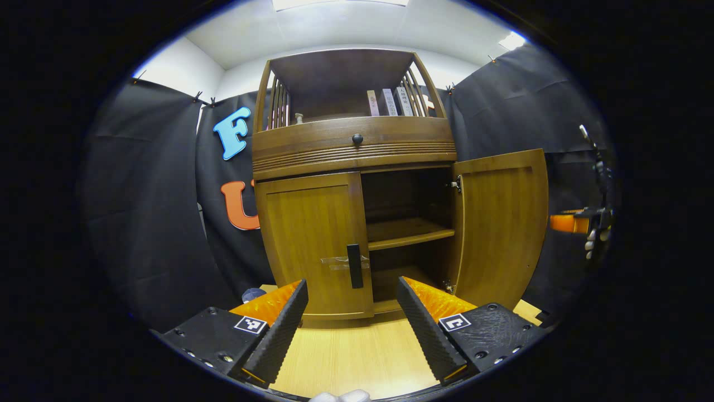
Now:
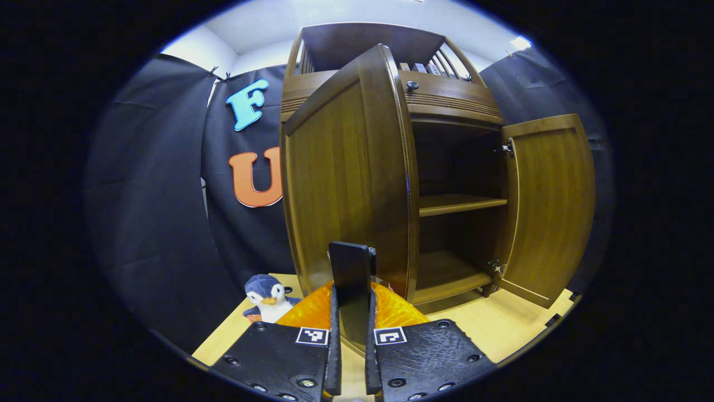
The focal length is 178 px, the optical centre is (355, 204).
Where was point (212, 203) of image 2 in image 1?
[210, 225]
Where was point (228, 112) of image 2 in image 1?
[216, 140]
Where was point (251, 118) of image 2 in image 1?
[237, 148]
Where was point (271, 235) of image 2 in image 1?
[262, 253]
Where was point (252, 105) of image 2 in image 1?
[237, 134]
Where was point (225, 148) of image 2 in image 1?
[216, 176]
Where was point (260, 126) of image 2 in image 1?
[245, 155]
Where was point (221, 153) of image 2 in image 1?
[214, 180]
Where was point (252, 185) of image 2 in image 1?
[243, 210]
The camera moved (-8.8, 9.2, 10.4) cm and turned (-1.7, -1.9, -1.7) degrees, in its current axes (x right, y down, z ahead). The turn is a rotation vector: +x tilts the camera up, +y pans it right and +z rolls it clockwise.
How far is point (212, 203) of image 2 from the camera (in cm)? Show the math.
Same point in image 1: (210, 225)
Lens distortion: too large to triangulate
Estimated depth ≈ 66.6 cm
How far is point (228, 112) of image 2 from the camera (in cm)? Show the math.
Same point in image 1: (216, 140)
Lens distortion: too large to triangulate
Estimated depth ≈ 63.2 cm
